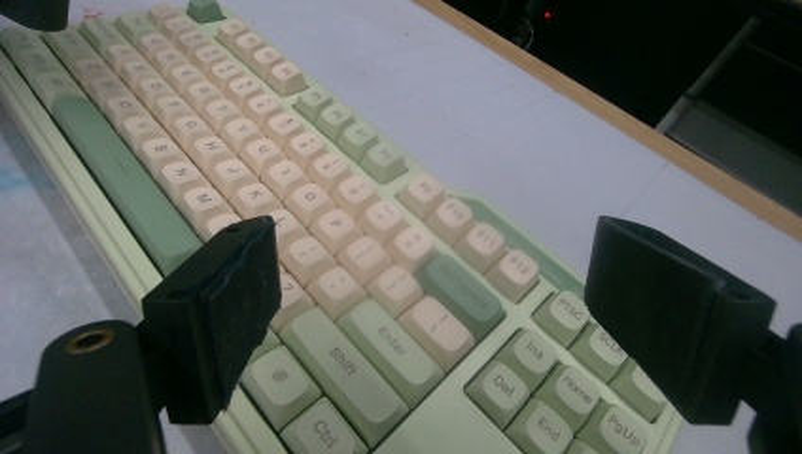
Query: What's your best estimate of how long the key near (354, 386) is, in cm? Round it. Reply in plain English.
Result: The actual length of the key near (354, 386) is close to 5 cm.
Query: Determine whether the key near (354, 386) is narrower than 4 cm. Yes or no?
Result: yes
